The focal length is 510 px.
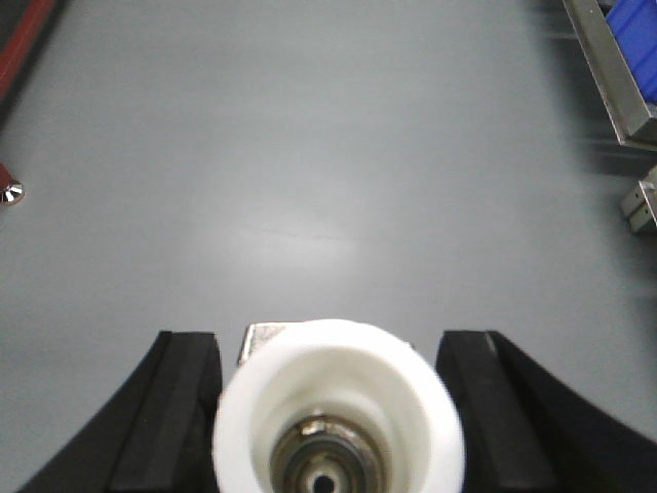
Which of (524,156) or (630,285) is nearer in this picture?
(630,285)

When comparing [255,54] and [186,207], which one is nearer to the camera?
[186,207]

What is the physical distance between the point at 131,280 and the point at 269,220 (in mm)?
381

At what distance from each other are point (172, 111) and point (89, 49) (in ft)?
1.394

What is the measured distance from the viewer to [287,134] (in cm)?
157.5

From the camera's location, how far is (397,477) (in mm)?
105

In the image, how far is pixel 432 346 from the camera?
122.0cm

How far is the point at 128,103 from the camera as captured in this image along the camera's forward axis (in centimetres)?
160.7

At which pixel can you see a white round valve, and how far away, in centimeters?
(338,410), 11.5 centimeters

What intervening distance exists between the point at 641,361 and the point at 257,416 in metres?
1.399

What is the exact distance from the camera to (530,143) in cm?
161.1

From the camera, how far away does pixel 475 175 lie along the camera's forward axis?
5.004 ft

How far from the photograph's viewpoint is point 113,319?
1.214 metres

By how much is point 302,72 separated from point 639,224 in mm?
1136

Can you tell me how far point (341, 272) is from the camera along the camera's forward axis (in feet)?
4.321

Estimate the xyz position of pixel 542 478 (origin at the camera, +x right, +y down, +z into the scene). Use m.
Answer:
(0.034, 0.040, 0.082)

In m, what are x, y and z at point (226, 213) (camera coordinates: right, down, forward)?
(-0.278, -0.046, 1.397)

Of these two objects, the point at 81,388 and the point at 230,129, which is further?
the point at 230,129
